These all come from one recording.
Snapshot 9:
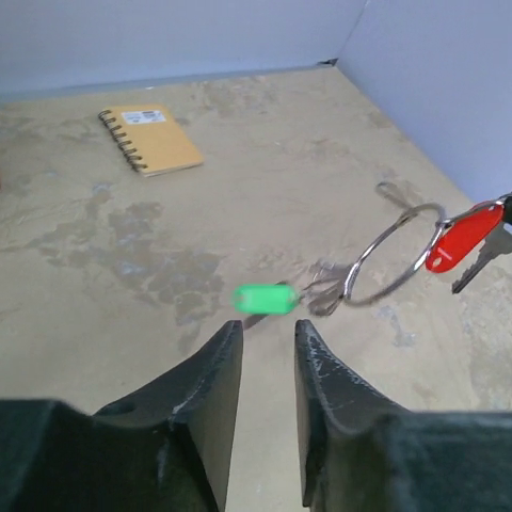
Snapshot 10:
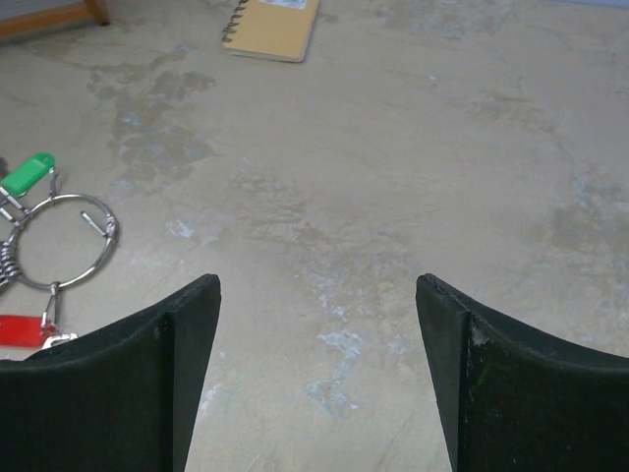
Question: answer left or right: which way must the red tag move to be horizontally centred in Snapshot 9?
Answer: left

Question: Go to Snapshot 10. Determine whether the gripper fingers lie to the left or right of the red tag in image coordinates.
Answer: right

